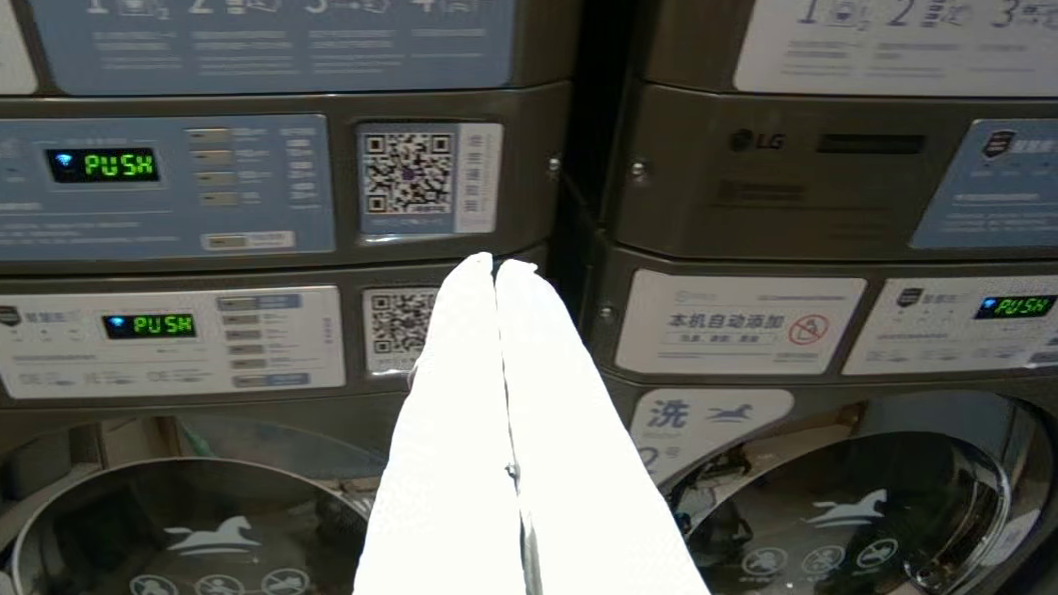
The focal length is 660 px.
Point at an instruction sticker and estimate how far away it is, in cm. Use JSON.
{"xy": [711, 324], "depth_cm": 56.4}
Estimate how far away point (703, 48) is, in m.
0.434
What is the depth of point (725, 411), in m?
0.628
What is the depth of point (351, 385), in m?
0.576
